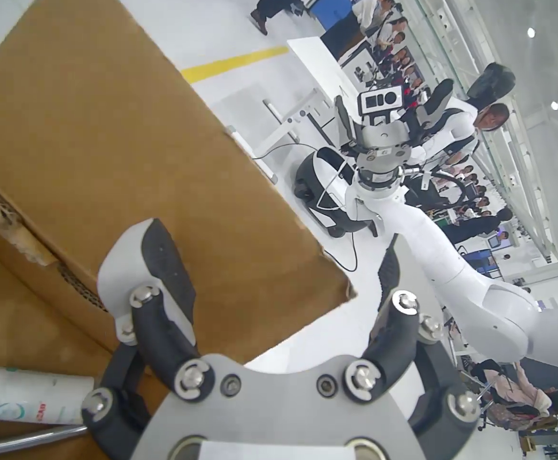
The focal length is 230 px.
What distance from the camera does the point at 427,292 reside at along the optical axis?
0.290ft

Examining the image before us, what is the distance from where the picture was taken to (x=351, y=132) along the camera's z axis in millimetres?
286

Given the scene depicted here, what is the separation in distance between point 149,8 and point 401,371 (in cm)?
250.1

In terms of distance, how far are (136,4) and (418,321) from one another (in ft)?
7.995

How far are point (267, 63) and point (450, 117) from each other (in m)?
2.266

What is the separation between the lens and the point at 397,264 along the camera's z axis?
9.9 centimetres

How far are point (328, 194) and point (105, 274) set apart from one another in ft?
5.528

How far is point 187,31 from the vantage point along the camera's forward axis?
5.943 feet

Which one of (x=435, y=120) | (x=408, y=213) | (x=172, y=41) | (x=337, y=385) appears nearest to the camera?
(x=337, y=385)

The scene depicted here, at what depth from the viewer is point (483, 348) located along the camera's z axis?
422 mm

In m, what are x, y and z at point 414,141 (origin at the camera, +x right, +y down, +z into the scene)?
(0.172, -0.113, 0.284)

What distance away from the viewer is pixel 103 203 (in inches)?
5.20

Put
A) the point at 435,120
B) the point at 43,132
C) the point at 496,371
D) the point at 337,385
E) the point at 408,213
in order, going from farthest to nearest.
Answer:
1. the point at 496,371
2. the point at 408,213
3. the point at 435,120
4. the point at 43,132
5. the point at 337,385

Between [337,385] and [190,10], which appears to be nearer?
[337,385]

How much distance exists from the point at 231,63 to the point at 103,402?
2661mm

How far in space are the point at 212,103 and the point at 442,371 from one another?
202.8 centimetres

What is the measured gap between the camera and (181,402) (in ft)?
0.189

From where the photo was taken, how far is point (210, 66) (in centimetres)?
186.9

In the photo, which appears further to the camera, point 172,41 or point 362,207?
point 172,41

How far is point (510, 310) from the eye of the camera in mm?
376

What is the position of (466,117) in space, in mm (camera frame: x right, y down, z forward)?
(1003, -602, 1149)

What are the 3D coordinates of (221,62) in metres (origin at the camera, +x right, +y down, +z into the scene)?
(-0.530, -1.537, 2.005)
